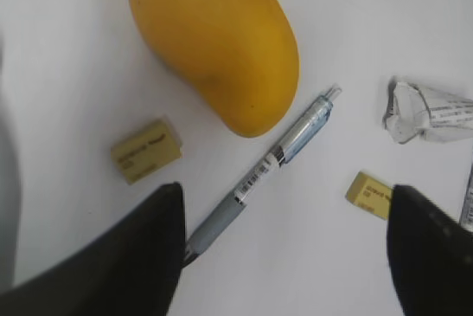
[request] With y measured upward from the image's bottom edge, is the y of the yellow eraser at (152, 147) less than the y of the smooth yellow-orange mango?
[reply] yes
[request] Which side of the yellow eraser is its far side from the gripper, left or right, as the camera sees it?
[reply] left
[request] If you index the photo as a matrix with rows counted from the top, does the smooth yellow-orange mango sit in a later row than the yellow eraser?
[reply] no
